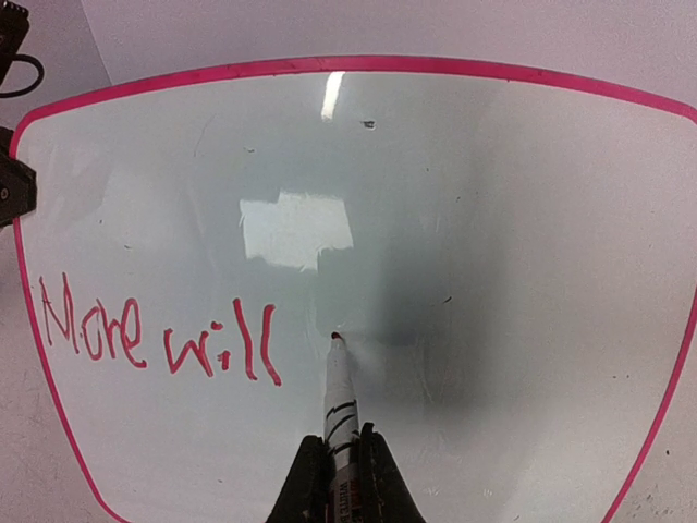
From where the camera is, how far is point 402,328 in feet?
0.456

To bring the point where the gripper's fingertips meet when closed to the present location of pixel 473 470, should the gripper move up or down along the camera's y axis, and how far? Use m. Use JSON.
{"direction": "down", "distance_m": 0.047}

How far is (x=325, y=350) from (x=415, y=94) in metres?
0.101

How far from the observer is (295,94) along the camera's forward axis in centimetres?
12.3

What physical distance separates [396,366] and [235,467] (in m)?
0.101

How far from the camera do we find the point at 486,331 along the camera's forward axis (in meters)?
0.135

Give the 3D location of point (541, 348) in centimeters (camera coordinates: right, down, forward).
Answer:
(8.1, 3.5, 13.4)

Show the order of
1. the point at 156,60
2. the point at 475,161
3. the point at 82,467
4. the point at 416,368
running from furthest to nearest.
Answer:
the point at 156,60 > the point at 82,467 > the point at 416,368 > the point at 475,161

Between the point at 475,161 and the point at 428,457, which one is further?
the point at 428,457

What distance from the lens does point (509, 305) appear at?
0.433ft

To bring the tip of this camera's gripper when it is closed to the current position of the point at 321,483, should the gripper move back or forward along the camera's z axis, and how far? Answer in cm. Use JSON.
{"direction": "back", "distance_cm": 2.4}

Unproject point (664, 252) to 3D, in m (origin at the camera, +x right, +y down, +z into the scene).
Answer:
(0.137, -0.004, 0.118)

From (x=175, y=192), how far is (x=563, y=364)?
173 mm

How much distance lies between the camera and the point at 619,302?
0.413ft

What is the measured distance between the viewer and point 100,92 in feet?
0.425

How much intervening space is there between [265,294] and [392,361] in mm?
56

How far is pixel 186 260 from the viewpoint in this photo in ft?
0.468

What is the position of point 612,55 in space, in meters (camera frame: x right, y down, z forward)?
(0.339, -0.258, 0.333)

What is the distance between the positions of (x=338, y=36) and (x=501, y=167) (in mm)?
453

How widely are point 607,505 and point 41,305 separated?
0.343m

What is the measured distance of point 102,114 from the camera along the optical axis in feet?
0.432

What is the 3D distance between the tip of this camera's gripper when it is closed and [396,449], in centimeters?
7.1

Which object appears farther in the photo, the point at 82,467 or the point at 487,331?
the point at 82,467

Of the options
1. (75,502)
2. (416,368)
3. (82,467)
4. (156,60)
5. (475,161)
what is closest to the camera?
(475,161)

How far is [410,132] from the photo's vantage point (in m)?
0.122

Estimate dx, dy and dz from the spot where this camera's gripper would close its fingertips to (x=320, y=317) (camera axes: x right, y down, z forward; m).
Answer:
(-0.010, -0.030, 0.048)

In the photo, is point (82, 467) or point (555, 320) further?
point (82, 467)
